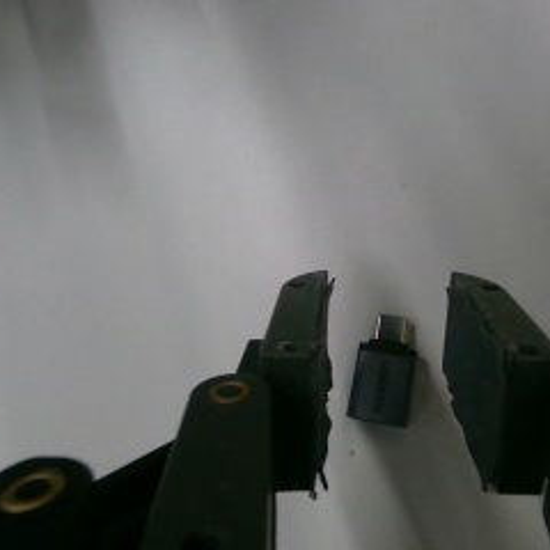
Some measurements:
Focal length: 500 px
In the real world, how wide is the small dark adapter at (388,356)? (in millimetres) Digits only.
14
how long the small dark adapter at (388,356) in real life
(in millimetres) Digits only.
26
